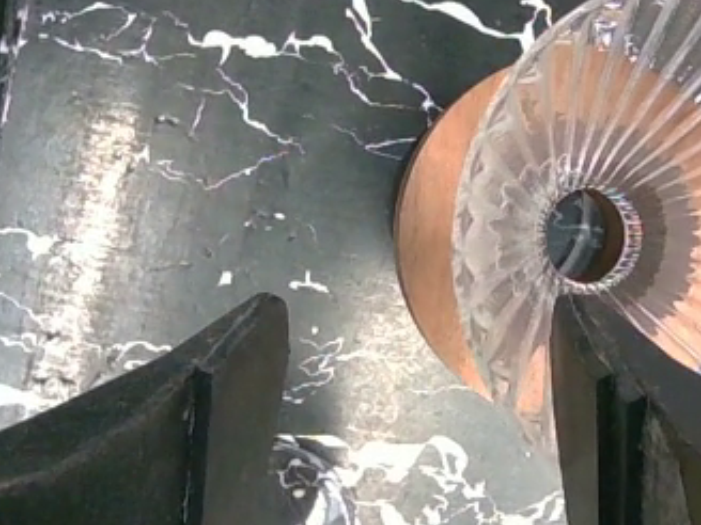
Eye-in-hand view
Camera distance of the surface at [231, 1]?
0.348 m
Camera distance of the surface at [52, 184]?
0.354 m
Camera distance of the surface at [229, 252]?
0.360 m
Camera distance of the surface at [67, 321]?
0.360 m
